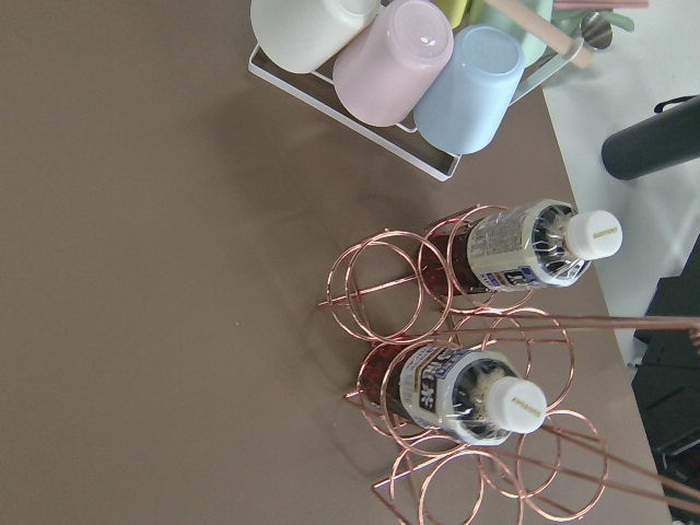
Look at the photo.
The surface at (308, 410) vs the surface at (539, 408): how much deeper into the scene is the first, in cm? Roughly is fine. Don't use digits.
sixteen centimetres

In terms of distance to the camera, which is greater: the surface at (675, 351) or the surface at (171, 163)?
the surface at (675, 351)

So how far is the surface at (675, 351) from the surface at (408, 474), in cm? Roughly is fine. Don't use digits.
thirty-eight centimetres

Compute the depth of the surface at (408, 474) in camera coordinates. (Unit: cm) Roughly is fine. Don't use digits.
forty-nine centimetres

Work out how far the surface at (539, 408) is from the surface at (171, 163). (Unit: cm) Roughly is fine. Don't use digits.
thirty-six centimetres

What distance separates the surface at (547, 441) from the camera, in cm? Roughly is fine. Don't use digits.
fifty-four centimetres

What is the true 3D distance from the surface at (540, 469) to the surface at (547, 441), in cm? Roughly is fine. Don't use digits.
three centimetres

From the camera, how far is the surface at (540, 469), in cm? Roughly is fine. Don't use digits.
fifty-three centimetres

